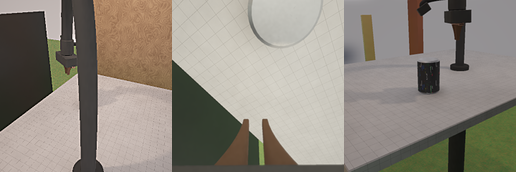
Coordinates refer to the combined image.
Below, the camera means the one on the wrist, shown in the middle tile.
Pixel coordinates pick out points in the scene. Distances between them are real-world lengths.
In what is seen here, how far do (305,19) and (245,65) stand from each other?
16.5cm

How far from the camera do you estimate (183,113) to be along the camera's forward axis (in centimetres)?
54.0

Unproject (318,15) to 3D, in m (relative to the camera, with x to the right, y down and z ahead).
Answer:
(0.060, -0.070, 0.124)

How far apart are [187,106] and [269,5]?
1.969 ft

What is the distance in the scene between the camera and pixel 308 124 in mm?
386

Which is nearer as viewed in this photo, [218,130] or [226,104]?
[226,104]

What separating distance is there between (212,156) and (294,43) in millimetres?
626

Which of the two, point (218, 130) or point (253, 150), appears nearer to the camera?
point (218, 130)

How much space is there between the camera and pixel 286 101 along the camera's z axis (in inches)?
13.05

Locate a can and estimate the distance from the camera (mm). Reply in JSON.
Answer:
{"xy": [283, 19], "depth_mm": 124}

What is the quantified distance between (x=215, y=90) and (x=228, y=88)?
0.034m

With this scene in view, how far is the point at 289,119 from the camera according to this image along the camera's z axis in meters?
0.371

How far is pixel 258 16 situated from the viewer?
12.2cm

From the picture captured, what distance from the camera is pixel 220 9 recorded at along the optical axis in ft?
0.691

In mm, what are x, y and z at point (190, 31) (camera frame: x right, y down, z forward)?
(-127, -102, 228)

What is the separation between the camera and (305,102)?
13.23 inches

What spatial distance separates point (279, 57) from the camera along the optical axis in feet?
0.858

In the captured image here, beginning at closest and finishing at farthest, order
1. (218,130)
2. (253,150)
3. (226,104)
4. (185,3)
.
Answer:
(185,3)
(226,104)
(218,130)
(253,150)
